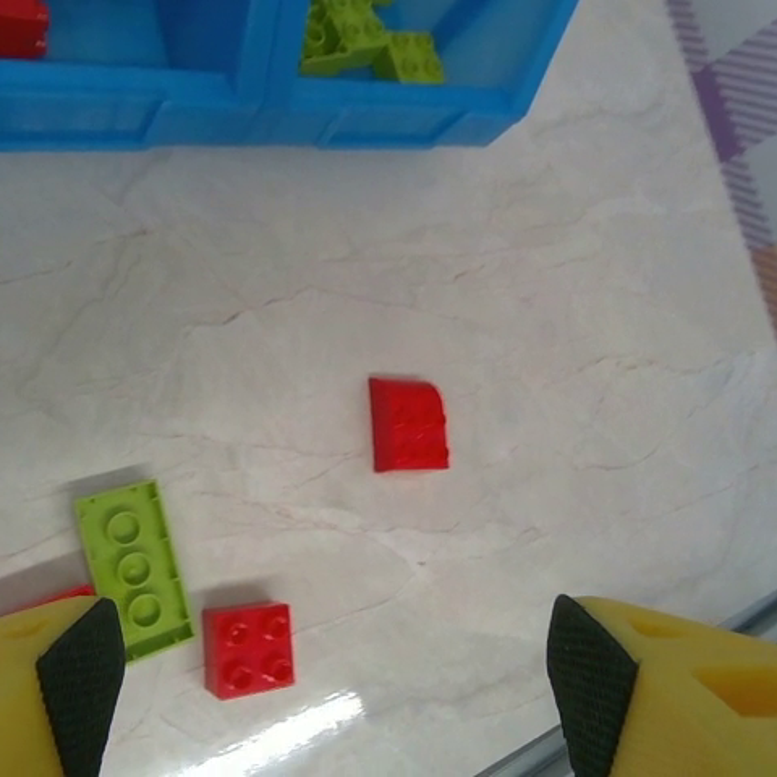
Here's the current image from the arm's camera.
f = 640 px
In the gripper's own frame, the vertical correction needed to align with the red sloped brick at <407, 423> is 74 millimeters down.
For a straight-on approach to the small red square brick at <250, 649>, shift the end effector 32 millimeters left and 127 millimeters down.
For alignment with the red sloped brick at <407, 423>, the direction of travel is right.
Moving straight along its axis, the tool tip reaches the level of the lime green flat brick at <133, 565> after 120 millimeters.
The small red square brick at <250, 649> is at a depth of 247 millimeters.
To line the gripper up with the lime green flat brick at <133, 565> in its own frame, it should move 76 millimeters left and 94 millimeters down.
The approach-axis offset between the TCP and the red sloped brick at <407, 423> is 197 millimeters.
